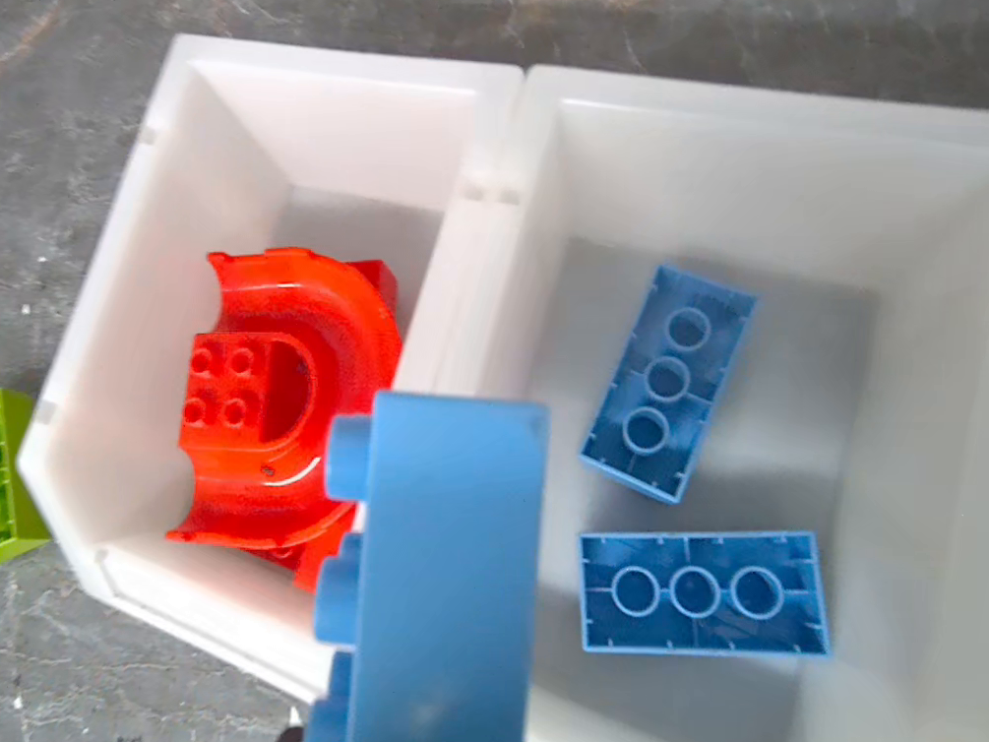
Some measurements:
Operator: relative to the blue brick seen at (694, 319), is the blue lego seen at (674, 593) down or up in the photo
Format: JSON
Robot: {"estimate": "down"}
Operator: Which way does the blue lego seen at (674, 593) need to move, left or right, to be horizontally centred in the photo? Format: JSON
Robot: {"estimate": "left"}
